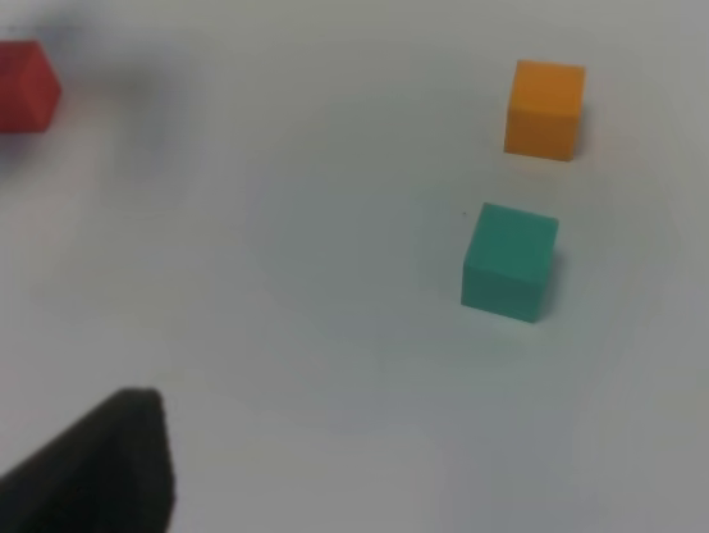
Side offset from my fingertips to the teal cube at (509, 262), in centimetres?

Right: 4.7 cm.

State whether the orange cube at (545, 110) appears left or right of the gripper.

Right.

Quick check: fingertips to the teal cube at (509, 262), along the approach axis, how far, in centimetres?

24.4 cm.

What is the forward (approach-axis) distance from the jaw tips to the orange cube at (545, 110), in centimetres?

33.1 cm.

